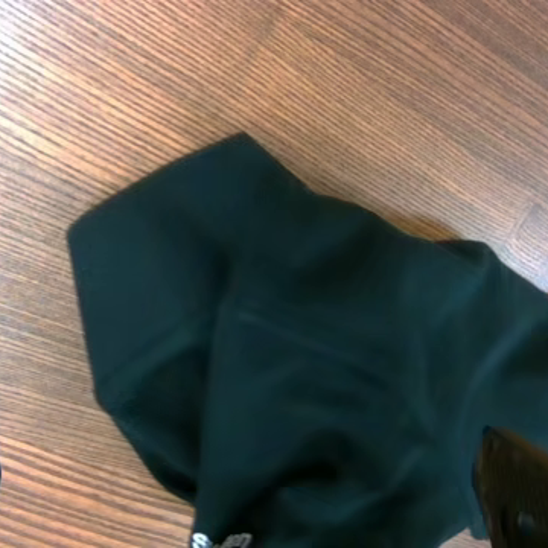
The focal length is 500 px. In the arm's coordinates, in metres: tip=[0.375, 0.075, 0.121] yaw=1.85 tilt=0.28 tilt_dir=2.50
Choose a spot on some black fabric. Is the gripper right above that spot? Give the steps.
Black fabric: pixel (315, 343)
Where the gripper would land: (171, 267)
Gap right in the image ≈ 0.069 m
Gap up in the image ≈ -0.042 m
Image right, in the arm's axes = (cos(yaw), sin(yaw)) = (cos(1.85), sin(1.85)) = (-0.276, 0.961)
Image up, in the arm's axes = (-sin(yaw), cos(yaw)) = (-0.961, -0.276)
Move = gap right × image right + gap up × image up = 0.069 × (-0.276, 0.961) + (-0.042) × (-0.961, -0.276) = (0.021, 0.078) m
Goal = tip + move = (0.375, 0.075) + (0.021, 0.078) = (0.396, 0.153) m
Distance to move = √(0.021² + 0.078²) = 0.081 m
Lined up (within 0.02 m)? 0.081 ≥ 0.02, so no
